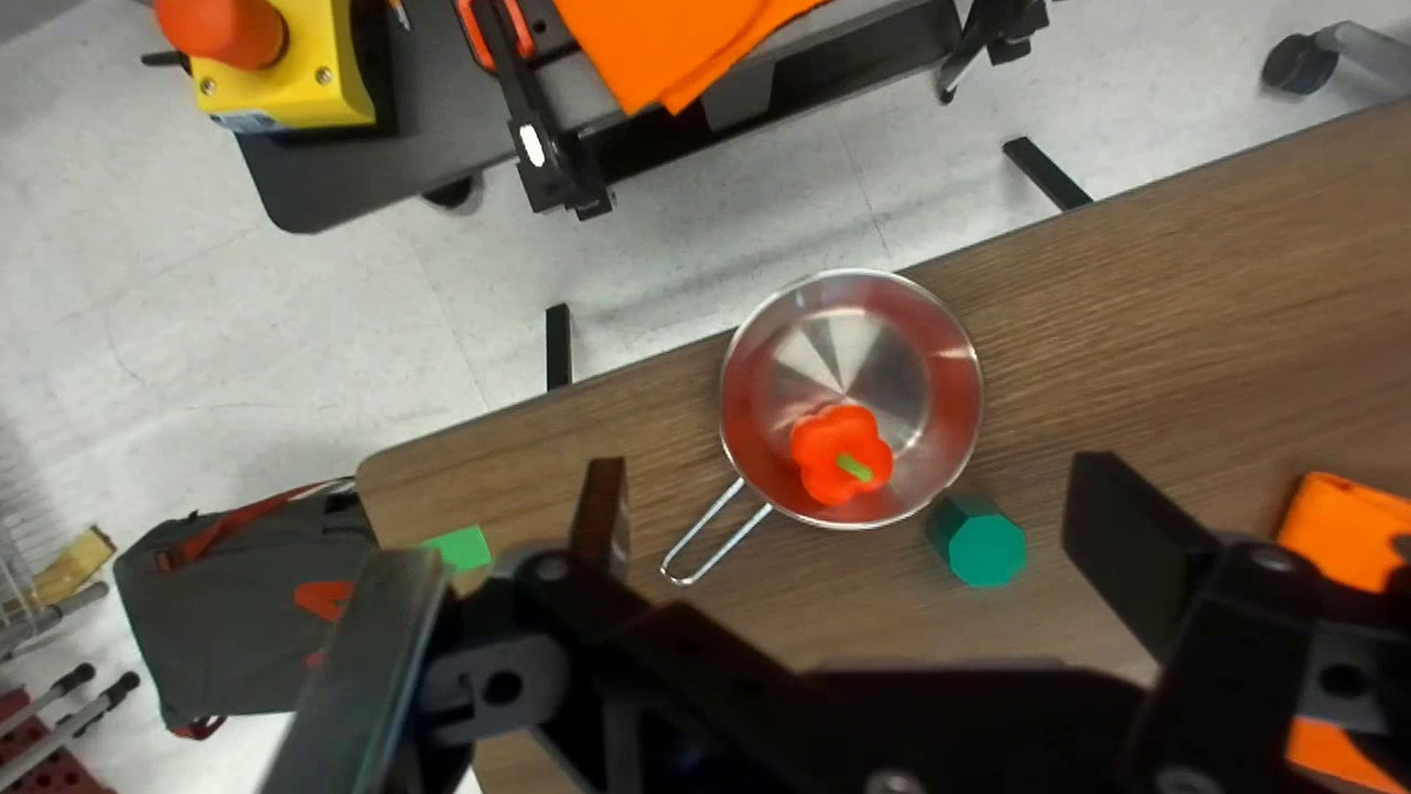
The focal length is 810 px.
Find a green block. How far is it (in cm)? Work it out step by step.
Location: (987, 550)
Endpoints: (936, 508), (1015, 575)
Size in the image = √((1015 − 936)² + (575 − 508)²) = 104 px
Real size ≈ 5.5 cm
Depth = focal length × real size ÷ size in the image = 810 × 5.5 ÷ 104 = 42.8 cm
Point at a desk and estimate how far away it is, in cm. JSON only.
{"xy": [1156, 319], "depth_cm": 44.0}
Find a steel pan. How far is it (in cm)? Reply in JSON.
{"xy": [883, 369], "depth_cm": 44.8}
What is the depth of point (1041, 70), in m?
1.113
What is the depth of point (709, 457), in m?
0.464
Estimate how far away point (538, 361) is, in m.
1.184
